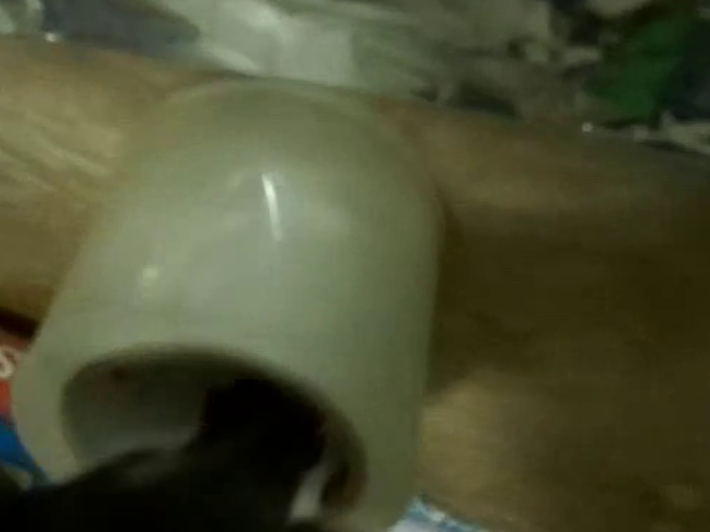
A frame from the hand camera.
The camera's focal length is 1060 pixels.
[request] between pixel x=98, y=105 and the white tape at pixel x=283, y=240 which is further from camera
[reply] pixel x=98, y=105
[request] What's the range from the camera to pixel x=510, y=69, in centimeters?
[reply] 13.3
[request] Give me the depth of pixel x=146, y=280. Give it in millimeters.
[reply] 134
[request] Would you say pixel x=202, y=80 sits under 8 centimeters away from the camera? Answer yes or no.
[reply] No.
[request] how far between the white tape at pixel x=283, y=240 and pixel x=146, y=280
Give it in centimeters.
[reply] 1.9
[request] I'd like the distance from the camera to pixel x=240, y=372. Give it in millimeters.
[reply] 145
